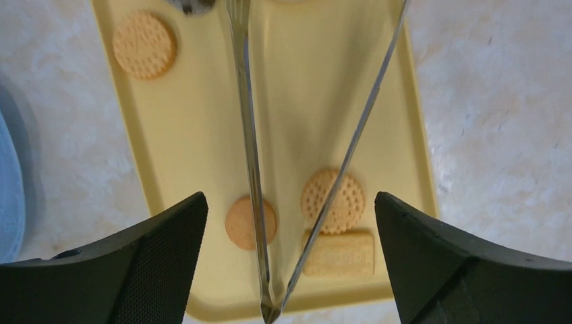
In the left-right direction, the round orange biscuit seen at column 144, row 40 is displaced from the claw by 111mm to the left.
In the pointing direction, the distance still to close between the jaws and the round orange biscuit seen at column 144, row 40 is 129mm.
